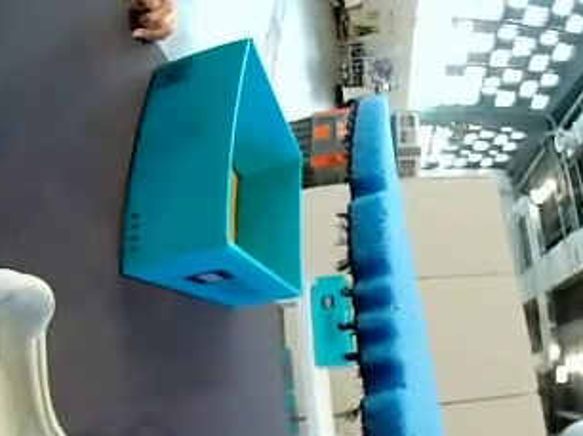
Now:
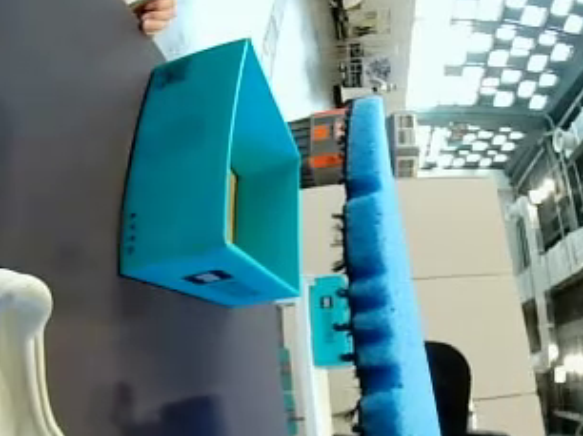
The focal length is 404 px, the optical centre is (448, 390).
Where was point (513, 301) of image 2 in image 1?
[514, 301]
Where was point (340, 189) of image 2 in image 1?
[344, 188]
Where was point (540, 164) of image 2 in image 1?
[541, 164]
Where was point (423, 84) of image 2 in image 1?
[425, 84]
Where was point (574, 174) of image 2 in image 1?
[576, 174]
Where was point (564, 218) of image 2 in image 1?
[566, 217]
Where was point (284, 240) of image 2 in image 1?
[286, 240]
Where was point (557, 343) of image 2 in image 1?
[558, 343]
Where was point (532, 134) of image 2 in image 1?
[534, 134]
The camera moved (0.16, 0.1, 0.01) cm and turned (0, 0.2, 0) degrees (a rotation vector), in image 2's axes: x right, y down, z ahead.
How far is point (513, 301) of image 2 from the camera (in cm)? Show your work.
In image 1: (514, 301)
Lens distortion: small
Without the rotation = (514, 301) rotated by (0, -0.2, 0) degrees = (513, 301)
Shift in x = 513 - 513 = 0 px, too small to triangulate
Depth by eye: about 246.6 cm
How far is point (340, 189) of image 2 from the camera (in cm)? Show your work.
In image 1: (344, 188)
Lens distortion: too large to triangulate
Depth by eye: about 243.3 cm
